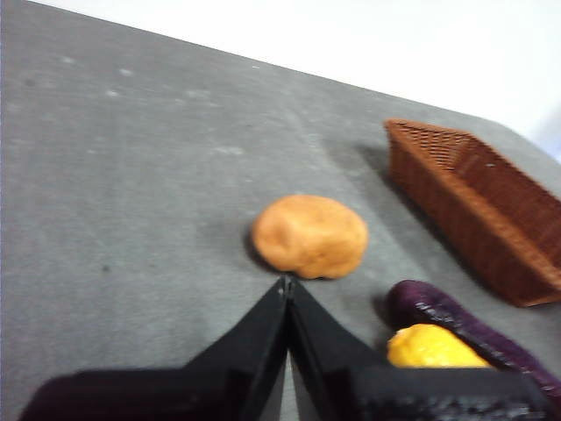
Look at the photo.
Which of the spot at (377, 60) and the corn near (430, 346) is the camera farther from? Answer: the spot at (377, 60)
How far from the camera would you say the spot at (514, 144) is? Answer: around 925 mm
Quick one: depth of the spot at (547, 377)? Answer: around 275 mm
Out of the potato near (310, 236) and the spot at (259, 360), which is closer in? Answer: the spot at (259, 360)
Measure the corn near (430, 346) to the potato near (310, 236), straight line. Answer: around 101 mm
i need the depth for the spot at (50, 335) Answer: around 206 mm
